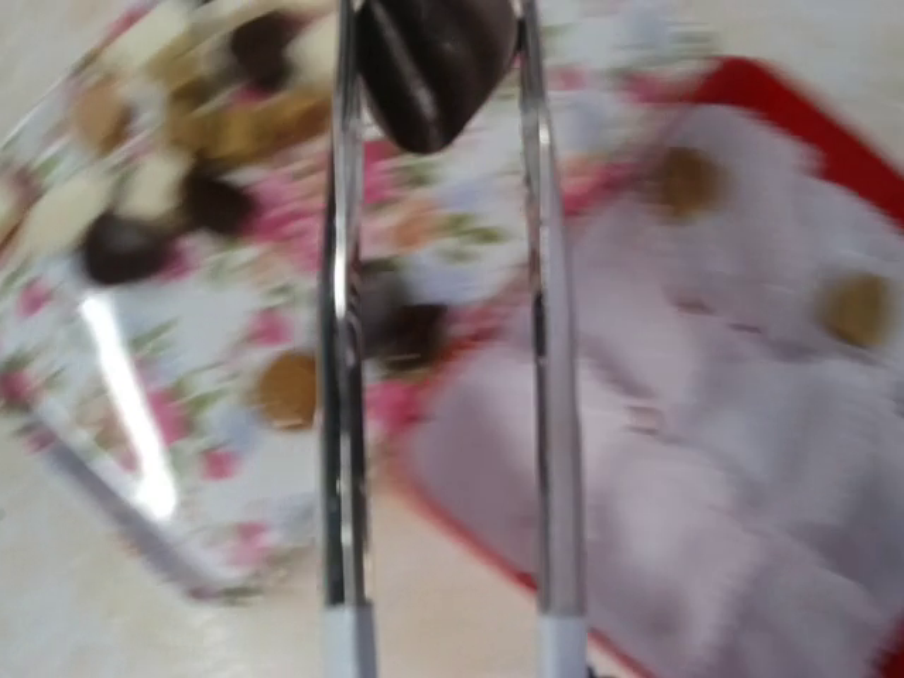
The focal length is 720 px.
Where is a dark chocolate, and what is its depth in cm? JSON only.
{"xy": [123, 250], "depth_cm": 26.6}
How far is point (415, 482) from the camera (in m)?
0.236
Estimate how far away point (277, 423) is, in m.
0.246
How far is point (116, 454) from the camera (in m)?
0.262
